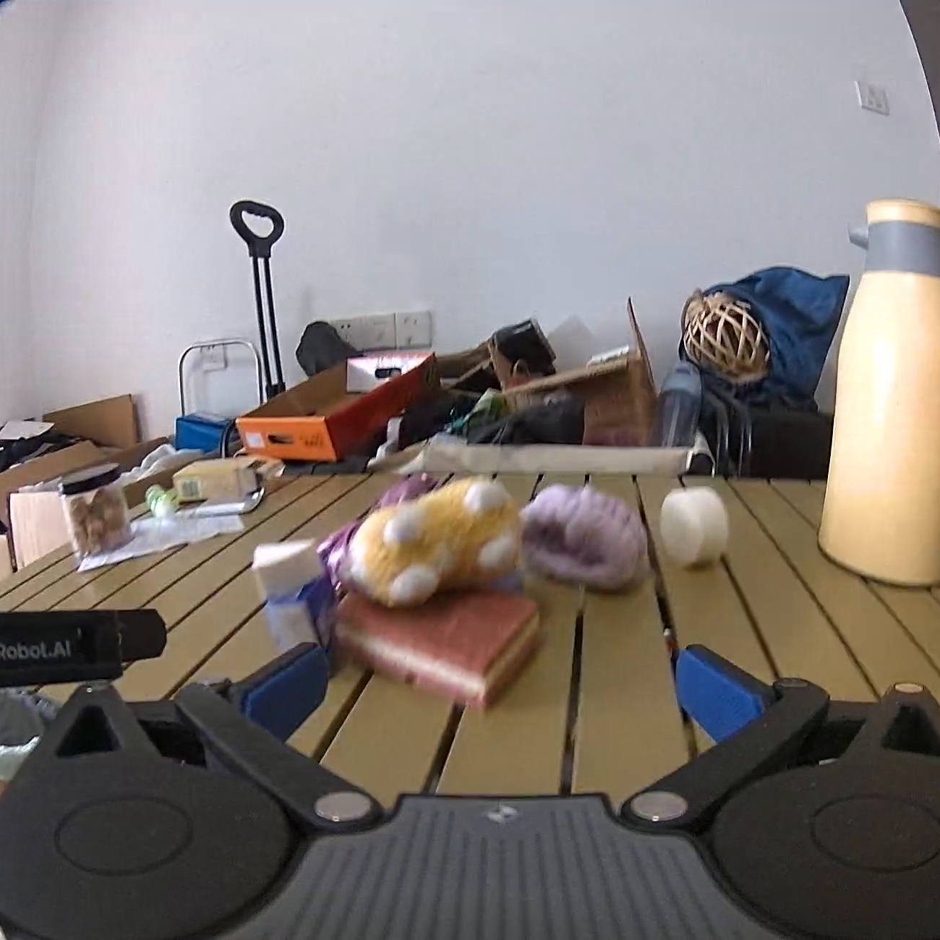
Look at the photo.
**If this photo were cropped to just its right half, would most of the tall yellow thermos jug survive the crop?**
yes

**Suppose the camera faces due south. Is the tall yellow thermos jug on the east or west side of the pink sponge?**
west

